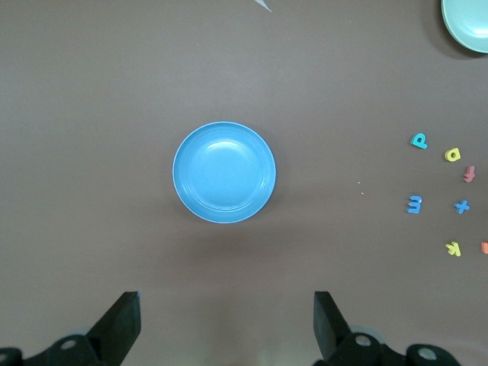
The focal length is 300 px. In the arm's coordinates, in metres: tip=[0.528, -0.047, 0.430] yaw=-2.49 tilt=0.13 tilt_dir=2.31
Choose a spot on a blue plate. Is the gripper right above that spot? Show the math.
Blue plate: at (224, 169)
Where the gripper would land: (238, 171)
Error right in the image ≈ -0.028 m
Error up in the image ≈ 0.003 m
Image right, in the arm's axes = (cos(yaw), sin(yaw)) = (cos(-2.49), sin(-2.49)) = (-0.795, -0.606)
Image up, in the arm's axes = (-sin(yaw), cos(yaw)) = (0.606, -0.795)
Move = error right * image right + error up * image up = -0.028 * (-0.795, -0.606) + 0.003 * (0.606, -0.795) = (0.024, 0.015) m
Goal = tip + move = (0.528, -0.047) + (0.024, 0.015) = (0.552, -0.032) m
Distance to move = sqrt(0.024^2 + 0.015^2) = 0.028 m
Lined up (within 0.02 m)? 0.028 >= 0.02, so no
